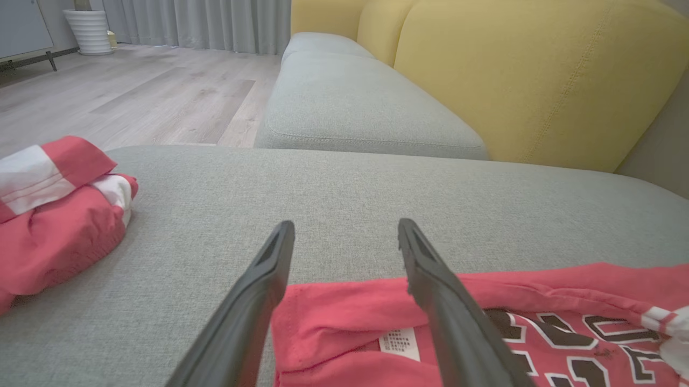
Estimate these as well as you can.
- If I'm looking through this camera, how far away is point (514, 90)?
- 0.620m
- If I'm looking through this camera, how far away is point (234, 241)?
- 0.230m
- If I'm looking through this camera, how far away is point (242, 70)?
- 2.413m
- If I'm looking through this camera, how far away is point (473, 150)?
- 0.624m
